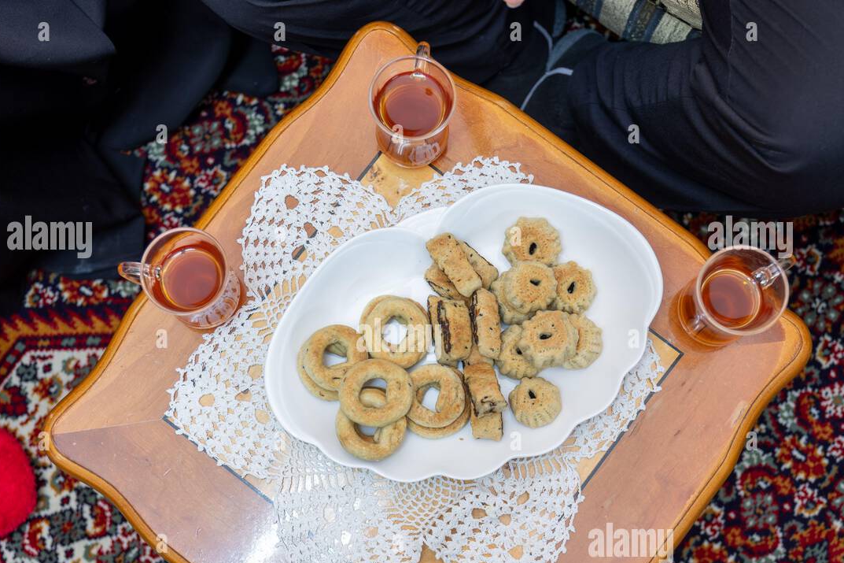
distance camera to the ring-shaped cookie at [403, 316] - 0.684m
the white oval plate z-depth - 0.708m
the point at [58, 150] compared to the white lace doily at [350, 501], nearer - the white lace doily at [350, 501]
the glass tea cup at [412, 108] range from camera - 0.710m
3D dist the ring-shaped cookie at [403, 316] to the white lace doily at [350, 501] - 0.145m
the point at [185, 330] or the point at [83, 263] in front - the point at [185, 330]
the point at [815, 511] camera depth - 0.968m
